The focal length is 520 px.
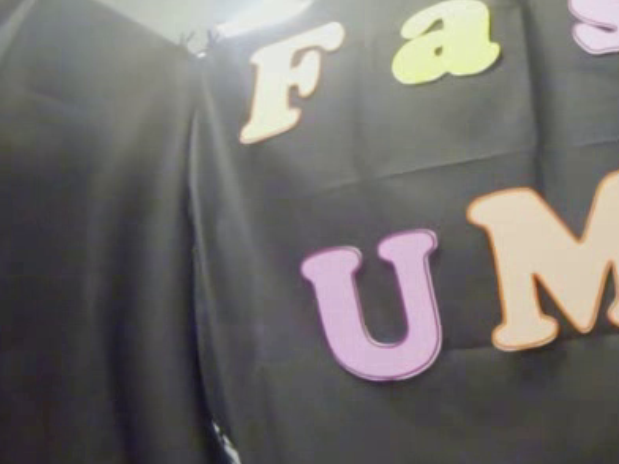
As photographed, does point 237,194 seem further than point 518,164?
Yes

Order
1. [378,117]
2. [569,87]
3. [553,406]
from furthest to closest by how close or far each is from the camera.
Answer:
[378,117] → [569,87] → [553,406]

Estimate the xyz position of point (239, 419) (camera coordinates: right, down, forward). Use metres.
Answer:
(-0.197, 0.469, 1.157)

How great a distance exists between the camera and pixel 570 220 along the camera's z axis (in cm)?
88.3

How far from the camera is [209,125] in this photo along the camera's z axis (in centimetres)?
141.6

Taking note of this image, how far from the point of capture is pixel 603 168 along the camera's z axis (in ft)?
2.86

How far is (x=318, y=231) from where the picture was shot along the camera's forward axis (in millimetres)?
1181

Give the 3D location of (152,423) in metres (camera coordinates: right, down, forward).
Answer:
(-0.393, 0.431, 1.061)

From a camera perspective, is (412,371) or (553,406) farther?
(412,371)

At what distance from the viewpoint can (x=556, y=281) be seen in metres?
0.87

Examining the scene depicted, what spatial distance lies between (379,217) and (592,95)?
0.53 metres

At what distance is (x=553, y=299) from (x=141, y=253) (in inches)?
36.76

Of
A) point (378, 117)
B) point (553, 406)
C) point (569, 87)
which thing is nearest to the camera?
point (553, 406)

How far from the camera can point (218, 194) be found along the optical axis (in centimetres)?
133.0

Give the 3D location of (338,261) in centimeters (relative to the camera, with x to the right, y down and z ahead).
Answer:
(6.5, 7.3, 113.7)

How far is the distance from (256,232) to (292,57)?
21.56 inches

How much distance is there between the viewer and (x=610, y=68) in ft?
3.00

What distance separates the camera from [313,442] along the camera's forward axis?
1089 mm

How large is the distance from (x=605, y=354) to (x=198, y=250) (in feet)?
3.22

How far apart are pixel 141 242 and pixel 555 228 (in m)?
0.93

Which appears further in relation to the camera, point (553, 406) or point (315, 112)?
point (315, 112)

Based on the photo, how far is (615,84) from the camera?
2.953 feet

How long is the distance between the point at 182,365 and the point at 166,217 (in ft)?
1.32
